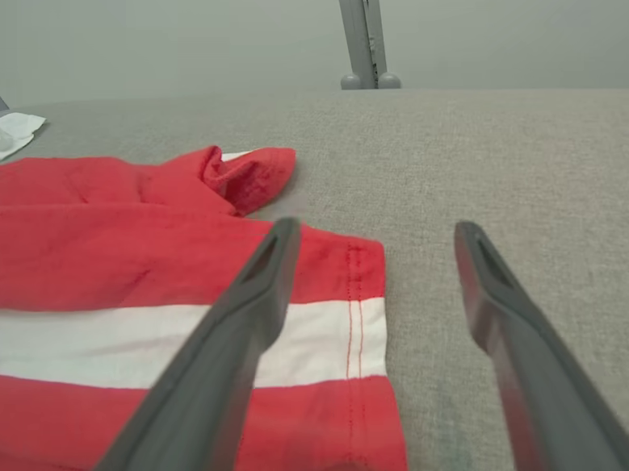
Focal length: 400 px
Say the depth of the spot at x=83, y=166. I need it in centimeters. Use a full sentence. The camera sees the spot at x=83, y=166 at a depth of 24.4 centimeters.
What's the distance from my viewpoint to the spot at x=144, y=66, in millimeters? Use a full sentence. The camera sees the spot at x=144, y=66 at a depth of 846 millimeters.
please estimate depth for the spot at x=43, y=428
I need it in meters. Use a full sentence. From where the picture was taken, the spot at x=43, y=428 is about 0.166 meters away.
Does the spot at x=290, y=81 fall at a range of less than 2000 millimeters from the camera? yes
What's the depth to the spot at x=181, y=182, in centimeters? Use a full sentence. The distance between the lens and the spot at x=181, y=182 is 23.3 centimeters.
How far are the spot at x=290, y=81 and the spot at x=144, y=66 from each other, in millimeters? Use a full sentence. The spot at x=290, y=81 and the spot at x=144, y=66 sit about 320 millimeters from each other.
